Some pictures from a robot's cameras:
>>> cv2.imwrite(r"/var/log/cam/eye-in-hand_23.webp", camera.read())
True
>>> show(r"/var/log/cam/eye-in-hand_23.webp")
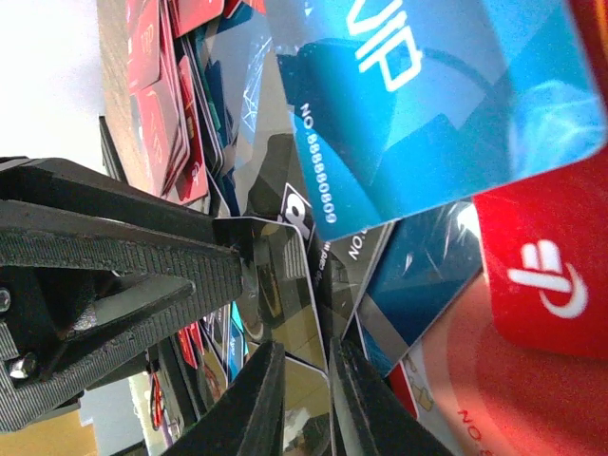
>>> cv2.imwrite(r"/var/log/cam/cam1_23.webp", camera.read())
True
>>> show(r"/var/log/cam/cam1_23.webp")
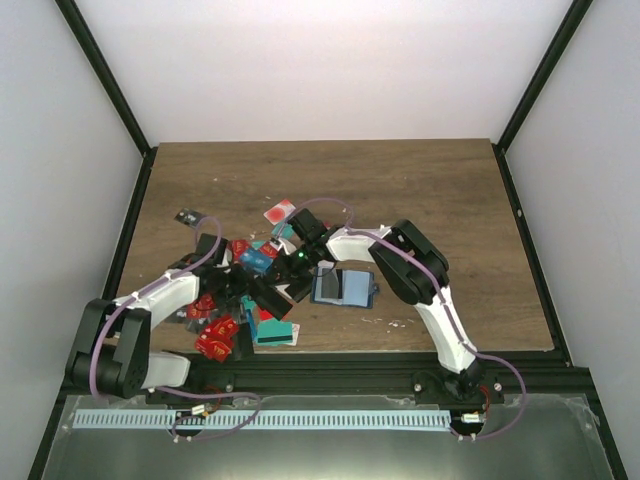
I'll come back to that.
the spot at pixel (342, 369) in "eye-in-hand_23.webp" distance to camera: 7.8 cm.
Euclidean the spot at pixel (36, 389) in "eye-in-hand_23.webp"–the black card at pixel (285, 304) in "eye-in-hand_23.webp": 7.3 cm.
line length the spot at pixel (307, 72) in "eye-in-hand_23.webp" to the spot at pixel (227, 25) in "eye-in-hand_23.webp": 5.8 cm.
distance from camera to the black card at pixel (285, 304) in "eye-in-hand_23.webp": 11.5 cm.
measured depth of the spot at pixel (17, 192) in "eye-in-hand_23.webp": 12.3 cm.
